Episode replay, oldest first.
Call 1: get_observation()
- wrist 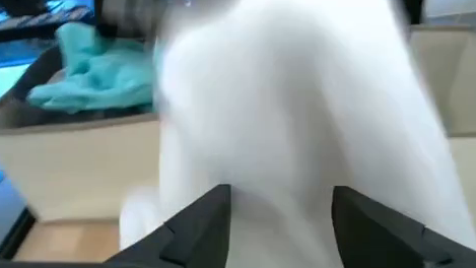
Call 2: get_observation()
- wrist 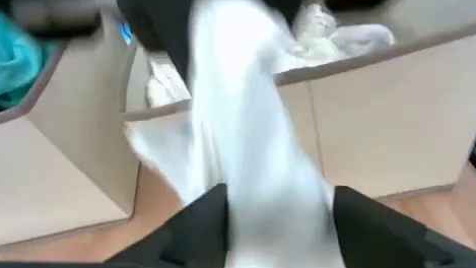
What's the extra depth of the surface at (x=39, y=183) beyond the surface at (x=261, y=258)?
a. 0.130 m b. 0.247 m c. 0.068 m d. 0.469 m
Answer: b.
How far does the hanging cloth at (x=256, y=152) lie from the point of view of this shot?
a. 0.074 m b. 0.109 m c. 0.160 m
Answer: b.
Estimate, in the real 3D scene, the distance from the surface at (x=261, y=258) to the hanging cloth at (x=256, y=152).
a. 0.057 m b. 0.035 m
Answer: b.
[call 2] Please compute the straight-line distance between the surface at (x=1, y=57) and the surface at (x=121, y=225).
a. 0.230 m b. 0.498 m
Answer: a.
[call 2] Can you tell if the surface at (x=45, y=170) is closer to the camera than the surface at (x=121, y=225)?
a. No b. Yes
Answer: b.
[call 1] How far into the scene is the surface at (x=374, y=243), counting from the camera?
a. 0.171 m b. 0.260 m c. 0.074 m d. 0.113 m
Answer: c.
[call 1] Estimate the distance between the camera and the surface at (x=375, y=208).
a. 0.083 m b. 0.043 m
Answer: a.
